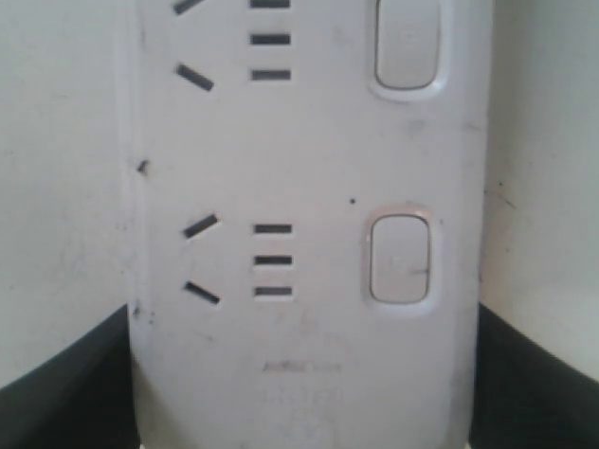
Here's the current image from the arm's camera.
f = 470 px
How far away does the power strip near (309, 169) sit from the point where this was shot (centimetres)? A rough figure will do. The depth is 7 cm.
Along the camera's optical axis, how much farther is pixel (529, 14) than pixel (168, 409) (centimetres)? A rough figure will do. 2 cm more distance.
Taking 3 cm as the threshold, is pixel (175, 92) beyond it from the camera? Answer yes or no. Yes
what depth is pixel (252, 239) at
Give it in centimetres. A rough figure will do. That's 7 cm.
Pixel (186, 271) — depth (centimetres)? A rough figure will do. It's about 8 cm away.
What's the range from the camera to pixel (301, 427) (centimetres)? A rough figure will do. 9 cm.
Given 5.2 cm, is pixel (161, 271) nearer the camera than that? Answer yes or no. No
